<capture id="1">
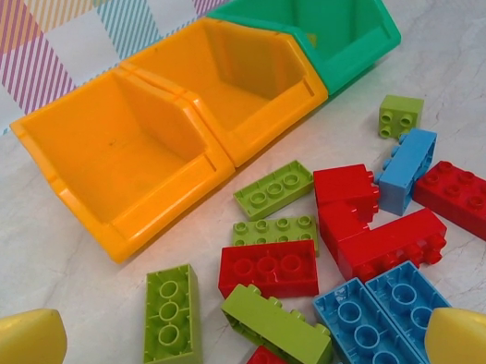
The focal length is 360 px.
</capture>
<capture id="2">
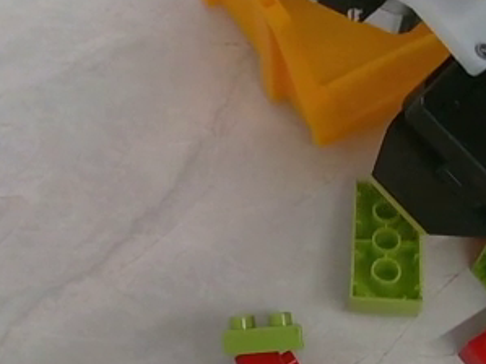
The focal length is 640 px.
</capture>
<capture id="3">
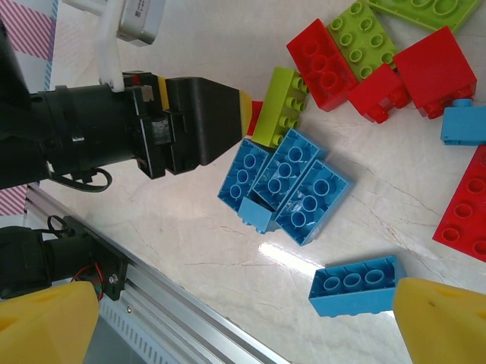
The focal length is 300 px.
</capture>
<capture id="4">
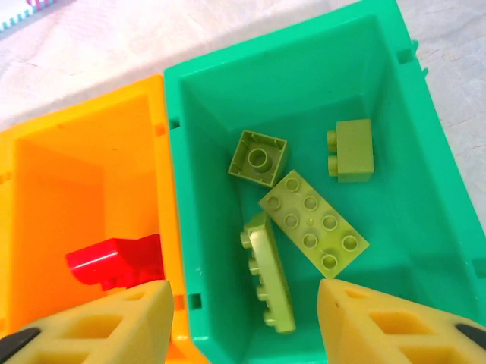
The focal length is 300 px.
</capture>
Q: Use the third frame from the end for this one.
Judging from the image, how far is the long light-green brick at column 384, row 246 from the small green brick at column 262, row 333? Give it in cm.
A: 9.5
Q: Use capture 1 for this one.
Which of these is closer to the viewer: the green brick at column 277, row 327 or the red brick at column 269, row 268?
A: green brick
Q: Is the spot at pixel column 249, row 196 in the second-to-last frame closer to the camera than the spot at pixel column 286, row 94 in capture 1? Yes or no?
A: Yes
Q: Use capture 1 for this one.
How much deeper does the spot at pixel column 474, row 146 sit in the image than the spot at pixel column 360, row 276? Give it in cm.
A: 8.2
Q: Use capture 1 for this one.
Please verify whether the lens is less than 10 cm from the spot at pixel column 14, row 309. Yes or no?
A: No
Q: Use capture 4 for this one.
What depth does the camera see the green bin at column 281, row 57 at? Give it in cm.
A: 15.3
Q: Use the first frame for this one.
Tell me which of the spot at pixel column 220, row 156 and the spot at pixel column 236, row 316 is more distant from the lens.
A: spot at pixel column 220, row 156
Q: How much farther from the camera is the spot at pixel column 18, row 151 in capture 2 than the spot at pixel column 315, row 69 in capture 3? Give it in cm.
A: 14.7
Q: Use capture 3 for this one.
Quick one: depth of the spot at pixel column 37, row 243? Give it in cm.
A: 39.9
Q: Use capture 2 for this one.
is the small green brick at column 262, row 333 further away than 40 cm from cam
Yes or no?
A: No
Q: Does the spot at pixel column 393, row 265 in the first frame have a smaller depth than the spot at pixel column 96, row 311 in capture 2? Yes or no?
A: Yes
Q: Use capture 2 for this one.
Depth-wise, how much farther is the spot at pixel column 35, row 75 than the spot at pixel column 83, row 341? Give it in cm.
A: 9.3
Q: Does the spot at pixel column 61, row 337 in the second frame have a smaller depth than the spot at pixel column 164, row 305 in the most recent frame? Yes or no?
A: No
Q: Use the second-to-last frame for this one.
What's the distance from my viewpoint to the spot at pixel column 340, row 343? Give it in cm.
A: 24.0
